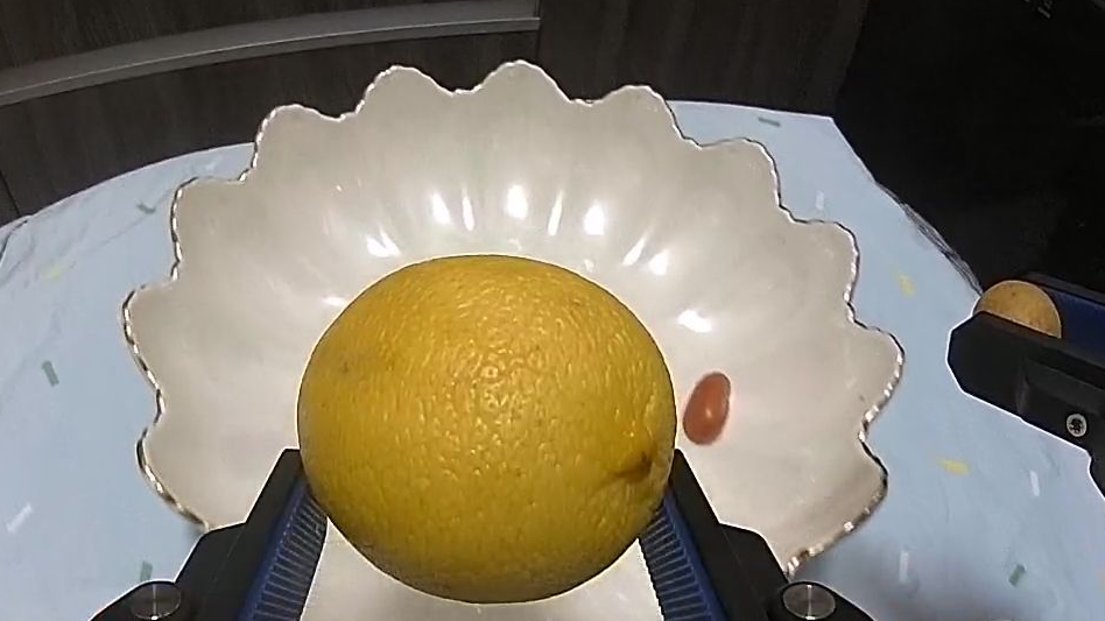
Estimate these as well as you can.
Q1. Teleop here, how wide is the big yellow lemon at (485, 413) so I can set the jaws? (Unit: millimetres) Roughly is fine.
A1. Best guess: 51 millimeters.

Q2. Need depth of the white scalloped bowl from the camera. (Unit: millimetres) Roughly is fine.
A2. Somewhere near 345 millimeters.

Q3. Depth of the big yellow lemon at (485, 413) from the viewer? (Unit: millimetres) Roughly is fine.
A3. It's roughly 83 millimeters from the lens.

